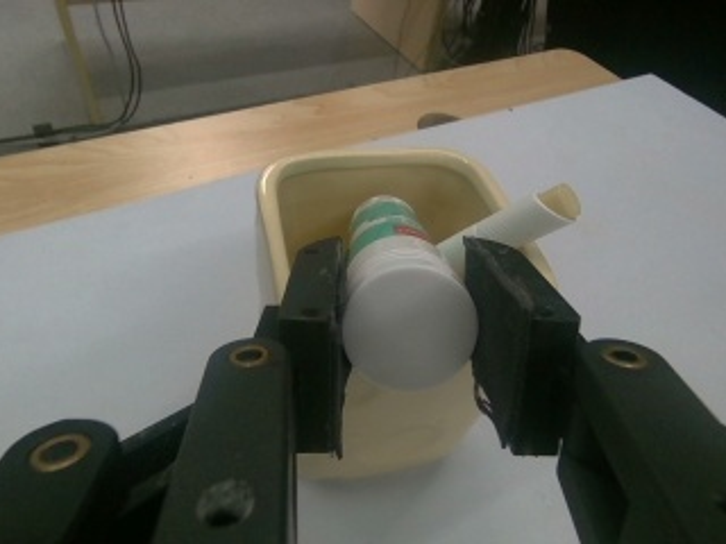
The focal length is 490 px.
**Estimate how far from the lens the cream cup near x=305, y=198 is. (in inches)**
Maybe 7.0 in.

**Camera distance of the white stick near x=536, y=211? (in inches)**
I'd say 5.6 in.

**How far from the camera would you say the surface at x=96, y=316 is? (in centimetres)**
It's about 24.2 cm away.

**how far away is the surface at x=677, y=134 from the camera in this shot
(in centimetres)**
Roughly 43.0 cm from the viewpoint.

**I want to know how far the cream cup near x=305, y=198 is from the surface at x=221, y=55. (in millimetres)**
Roughly 1800 mm.

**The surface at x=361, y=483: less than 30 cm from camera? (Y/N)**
Y.

